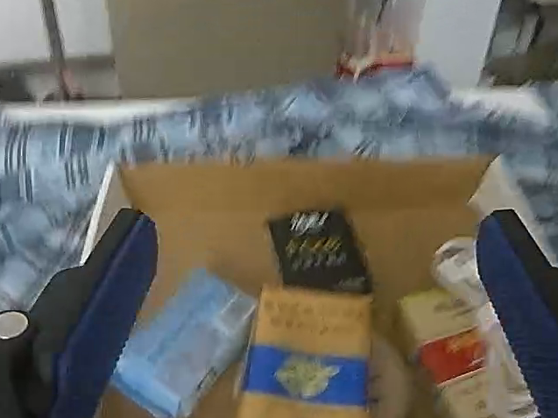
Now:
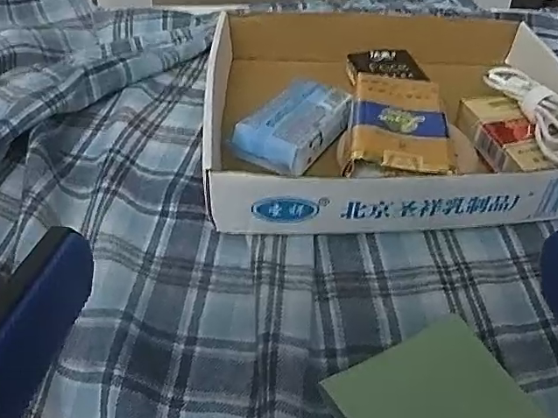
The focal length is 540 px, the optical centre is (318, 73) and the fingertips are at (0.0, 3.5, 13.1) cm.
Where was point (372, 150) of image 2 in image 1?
out of view
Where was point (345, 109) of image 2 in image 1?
[245, 336]
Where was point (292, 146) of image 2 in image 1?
[175, 395]
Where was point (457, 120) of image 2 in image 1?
[392, 332]
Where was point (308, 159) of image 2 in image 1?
[197, 399]
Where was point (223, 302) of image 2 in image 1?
out of view
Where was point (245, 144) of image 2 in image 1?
[125, 381]
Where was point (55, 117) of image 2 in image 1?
out of view
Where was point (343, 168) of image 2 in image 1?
out of view
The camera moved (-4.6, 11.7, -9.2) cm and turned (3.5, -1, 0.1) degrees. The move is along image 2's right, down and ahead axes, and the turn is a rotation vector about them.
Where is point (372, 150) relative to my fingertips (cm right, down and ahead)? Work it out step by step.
Match in image 1: out of view, so can't triangulate
Estimated depth ≈ 26.2 cm
Right of the camera = (x − centre x) × depth / focal length = (372 − 318) × 26.2 / 540 = 2.6 cm
Down from the camera = (y − centre y) × depth / focal length = (150 − 73) × 26.2 / 540 = 3.7 cm
From the fingertips = (right, down, depth) − fingertips = (2.6, 3.7, 26.2) − (0.0, 3.5, 13.1) = (2.6, 0.2, 13.1) cm
Between the fingers? no
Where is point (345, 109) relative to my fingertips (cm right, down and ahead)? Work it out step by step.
Match in image 1: (245, 336)
Lens distortion: large, but it mostly cancels out here
With the camera's turn undone = (245, 336) rotated by (-3.5, 1, -0.1) degrees = (253, 378)
Disparity in y = 378 − 109 = 269 px
Pixels from centre = 378 − 73 = 305 px
Depth = (focal length × move down − pixels from centre × move ahead) / disparity = (540 × 11.7 − 305 × (-9.2)) / 269 = (6318 − (-2806)) / 269 = 9124 / 269 = 33.9 cm
Right of the camera = (x − centre x) × depth / focal length = (345 − 318) × 33.9 / 540 = 1.7 cm
Down from the camera = (y − centre y) × depth / focal length = (109 − 73) × 33.9 / 540 = 2.3 cm
From the fingertips = (right, down, depth) − fingertips = (1.7, 2.3, 33.9) − (0.0, 3.5, 13.1) = (1.7, -1.2, 20.8) cm
Between the fingers? no
